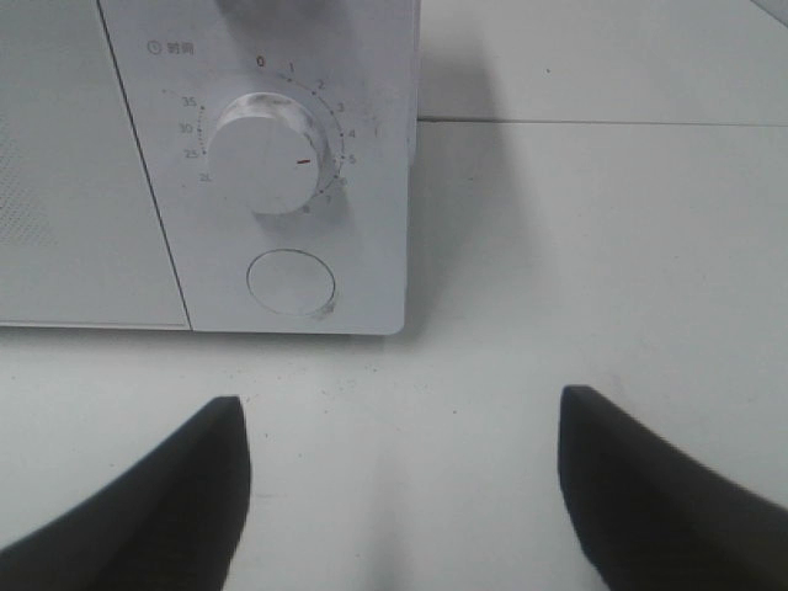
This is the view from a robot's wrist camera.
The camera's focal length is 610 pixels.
Question: Project the fingertip-to-round door button at column 291, row 282 vector onto the approach axis: how long is it, in m? Just the number.
Answer: 0.131

Question: What direction, left or right, puts the gripper in line with the round door button at column 291, row 282?
Answer: left

